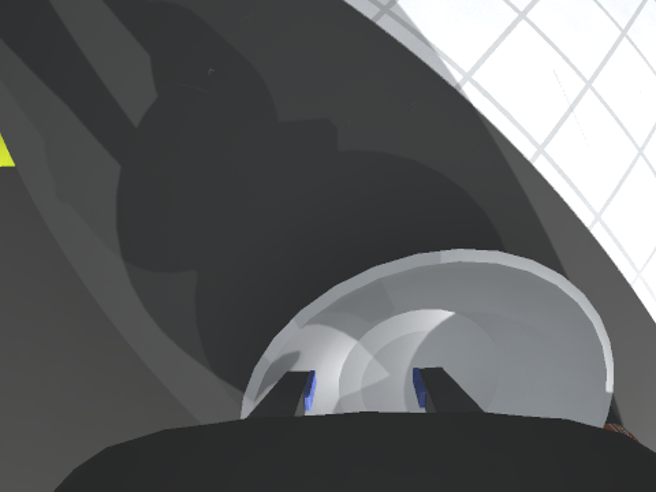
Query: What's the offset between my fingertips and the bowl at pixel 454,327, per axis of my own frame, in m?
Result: right: 0.032, up: 0.007, forward: 0.023
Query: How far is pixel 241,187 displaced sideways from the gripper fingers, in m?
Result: left: 0.042
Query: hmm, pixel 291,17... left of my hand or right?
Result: left
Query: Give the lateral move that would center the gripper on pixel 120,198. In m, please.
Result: left: 0.092
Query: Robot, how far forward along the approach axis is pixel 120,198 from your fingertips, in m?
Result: 0.022
